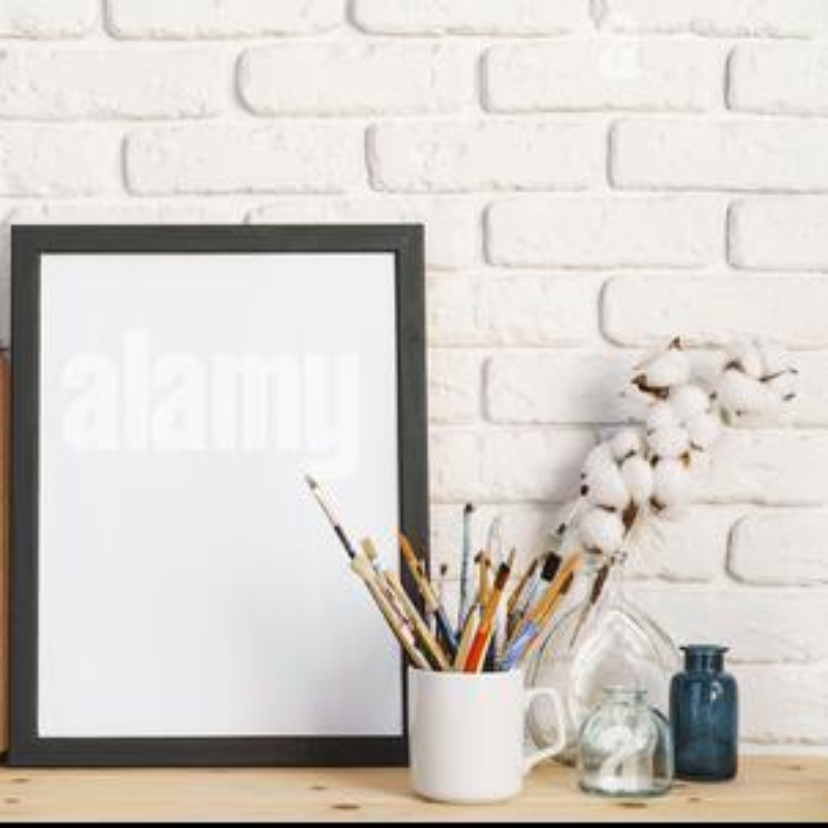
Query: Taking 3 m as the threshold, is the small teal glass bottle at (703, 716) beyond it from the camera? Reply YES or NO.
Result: NO
